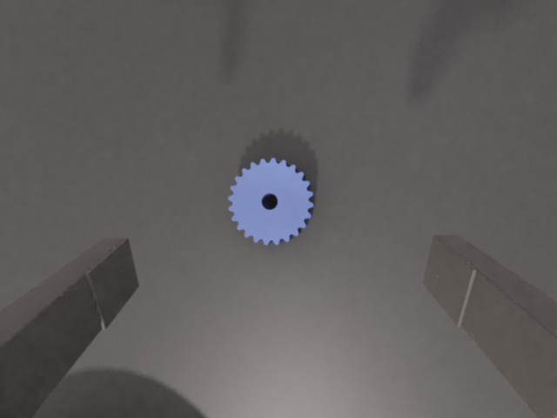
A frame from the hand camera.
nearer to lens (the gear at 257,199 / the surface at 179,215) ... the gear at 257,199
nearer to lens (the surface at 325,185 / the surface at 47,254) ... the surface at 325,185
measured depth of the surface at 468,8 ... 156 mm
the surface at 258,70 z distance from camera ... 176 mm
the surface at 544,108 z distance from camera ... 150 mm
